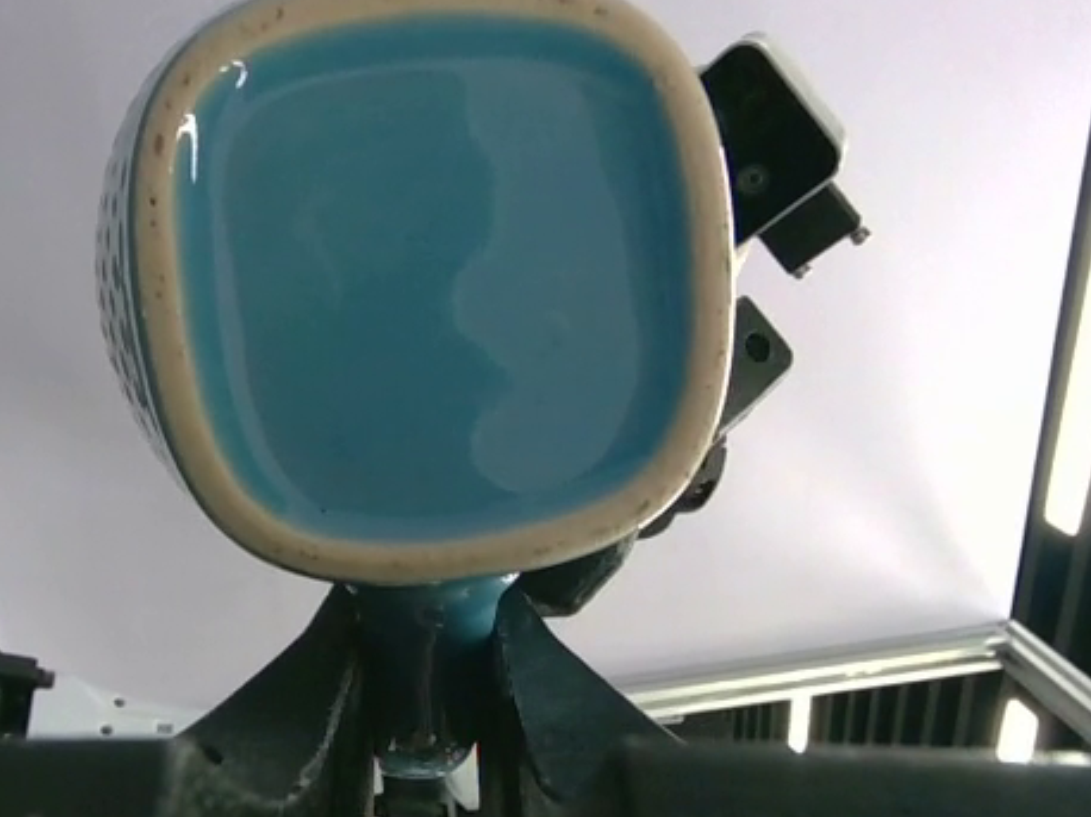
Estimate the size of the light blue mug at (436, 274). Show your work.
Physical span ≈ 6.4 cm
Edge pixels: (235, 8), (631, 533)
Span in pixels = √((631 − 235)² + (533 − 8)²) = 658 px
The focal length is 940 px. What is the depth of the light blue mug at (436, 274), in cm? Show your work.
Distance = focal length × physical span ÷ span in pixels = 940 × 6.4 ÷ 658 = 9.1 cm
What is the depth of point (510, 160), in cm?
9.3
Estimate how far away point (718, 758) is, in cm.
3.5
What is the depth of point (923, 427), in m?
0.787
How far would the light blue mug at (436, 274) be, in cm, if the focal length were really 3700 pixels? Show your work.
Distance = focal length × physical span ÷ span in pixels = 3700 × 6.4 ÷ 658 = 36.0 cm
